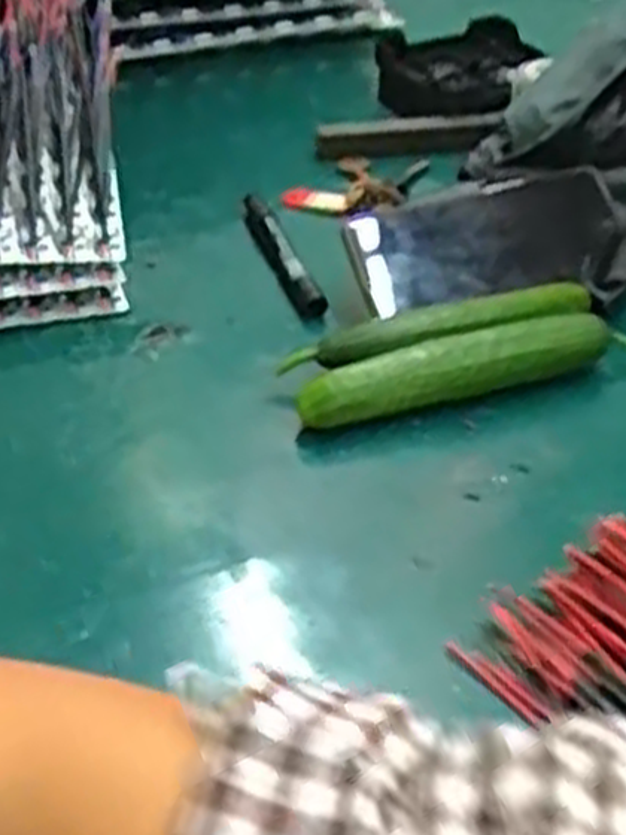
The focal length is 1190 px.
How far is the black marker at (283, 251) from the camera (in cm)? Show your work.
Opposite edges: (244, 196), (319, 318)
Real size parallel to the image plane: about 8.6 cm
Size in pixels = sqrt((319 - 244)^2 + (318 - 196)^2) = 143 px
Depth = focal length * real size / size in pixels = 1190 * 8.6 / 143 = 71.6 cm
